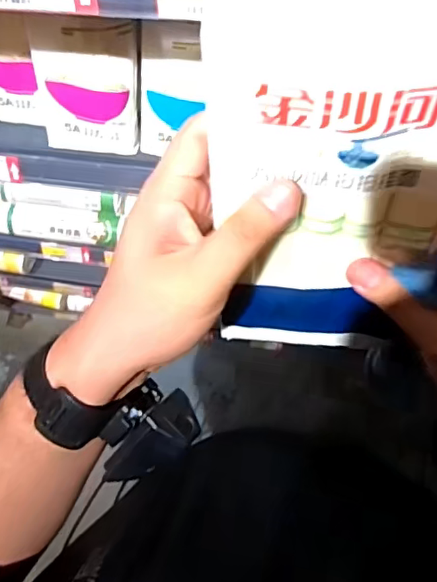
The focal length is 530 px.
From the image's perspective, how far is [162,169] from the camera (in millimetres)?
282

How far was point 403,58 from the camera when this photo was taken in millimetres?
206

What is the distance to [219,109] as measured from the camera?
0.24 m

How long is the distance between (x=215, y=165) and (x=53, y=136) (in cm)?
39.8

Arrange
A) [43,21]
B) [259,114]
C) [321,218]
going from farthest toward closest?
[43,21], [321,218], [259,114]

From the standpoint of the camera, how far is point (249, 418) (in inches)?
66.34

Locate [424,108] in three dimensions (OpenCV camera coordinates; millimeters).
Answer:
(90, -80, 224)

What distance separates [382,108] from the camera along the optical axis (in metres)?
0.22

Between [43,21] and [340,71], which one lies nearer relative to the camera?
[340,71]

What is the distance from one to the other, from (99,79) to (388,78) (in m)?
0.40

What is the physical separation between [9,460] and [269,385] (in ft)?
4.56

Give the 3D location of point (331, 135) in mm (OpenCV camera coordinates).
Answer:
(52, -73, 239)

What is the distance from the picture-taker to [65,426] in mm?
311

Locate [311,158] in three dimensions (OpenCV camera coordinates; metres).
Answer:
(0.046, -0.066, 0.257)

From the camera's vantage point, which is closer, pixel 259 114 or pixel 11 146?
pixel 259 114

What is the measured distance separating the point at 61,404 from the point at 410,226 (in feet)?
0.72

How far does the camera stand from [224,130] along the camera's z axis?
251 millimetres

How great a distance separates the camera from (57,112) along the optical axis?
0.57 metres

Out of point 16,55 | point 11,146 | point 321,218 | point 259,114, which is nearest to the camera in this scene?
point 259,114

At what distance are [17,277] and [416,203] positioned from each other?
48.30 inches

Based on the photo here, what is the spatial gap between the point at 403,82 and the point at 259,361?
1496 millimetres

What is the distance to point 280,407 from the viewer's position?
5.474 feet
